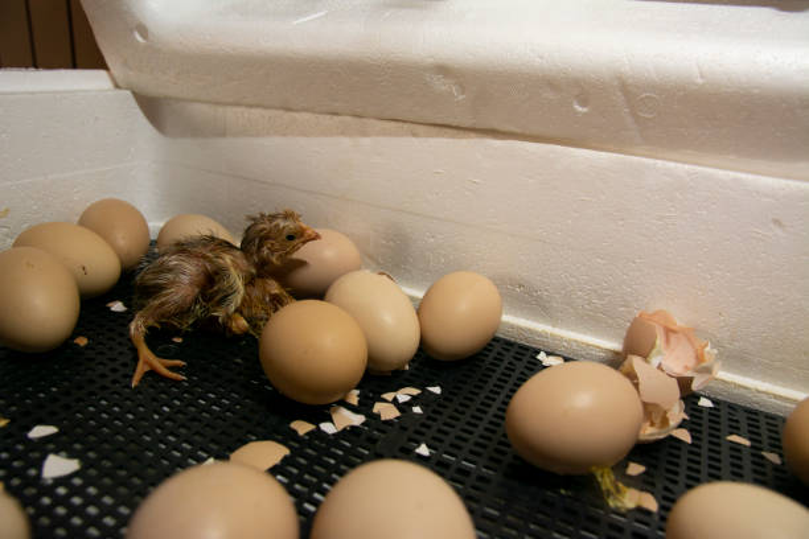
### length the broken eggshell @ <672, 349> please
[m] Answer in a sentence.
The object referred to as the broken eggshell @ <672, 349> is roughly 0.045 meters long.

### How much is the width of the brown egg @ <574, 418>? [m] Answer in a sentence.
Width-wise, the brown egg @ <574, 418> comes in at 0.041 meters.

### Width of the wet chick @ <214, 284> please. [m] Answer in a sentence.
The true width of the wet chick @ <214, 284> is 0.057 meters.

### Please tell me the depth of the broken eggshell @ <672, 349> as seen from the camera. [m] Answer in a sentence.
In this image, the depth of the broken eggshell @ <672, 349> is roughly 0.353 meters.

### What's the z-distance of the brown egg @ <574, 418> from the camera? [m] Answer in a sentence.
The distance from the camera to the brown egg @ <574, 418> comes out to 0.287 meters.

